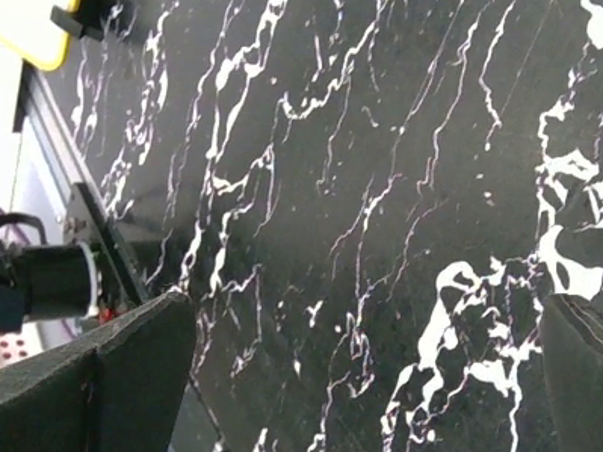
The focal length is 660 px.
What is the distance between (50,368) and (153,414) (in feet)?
0.100

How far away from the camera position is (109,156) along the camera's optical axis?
0.571 metres

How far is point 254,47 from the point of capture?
0.374 meters

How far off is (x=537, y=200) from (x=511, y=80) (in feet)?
0.145

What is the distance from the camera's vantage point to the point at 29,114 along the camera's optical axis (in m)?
0.781

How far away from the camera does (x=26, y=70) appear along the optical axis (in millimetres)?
768

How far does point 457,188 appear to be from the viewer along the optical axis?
0.250m

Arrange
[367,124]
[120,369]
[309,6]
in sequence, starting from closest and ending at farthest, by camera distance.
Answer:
[120,369]
[367,124]
[309,6]

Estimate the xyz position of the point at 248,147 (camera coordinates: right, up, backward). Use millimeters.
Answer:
(-28, 45, -381)

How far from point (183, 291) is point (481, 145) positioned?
0.891ft

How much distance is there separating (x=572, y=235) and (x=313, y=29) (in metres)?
0.176

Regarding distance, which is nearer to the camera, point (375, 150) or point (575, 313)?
point (575, 313)

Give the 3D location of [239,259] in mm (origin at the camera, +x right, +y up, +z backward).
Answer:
(-34, -19, -393)

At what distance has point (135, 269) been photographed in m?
0.529

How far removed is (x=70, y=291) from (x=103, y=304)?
2.8 centimetres

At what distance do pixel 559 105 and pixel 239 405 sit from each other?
0.268 m

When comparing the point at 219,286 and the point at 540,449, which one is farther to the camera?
the point at 219,286

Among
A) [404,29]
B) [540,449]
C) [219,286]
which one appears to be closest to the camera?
[540,449]

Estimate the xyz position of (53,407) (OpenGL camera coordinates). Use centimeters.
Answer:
(-3.2, -2.4, -9.2)

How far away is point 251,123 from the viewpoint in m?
0.378

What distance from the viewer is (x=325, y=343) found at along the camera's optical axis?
0.325m

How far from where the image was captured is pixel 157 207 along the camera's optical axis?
0.491 metres

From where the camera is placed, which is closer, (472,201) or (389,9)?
(472,201)
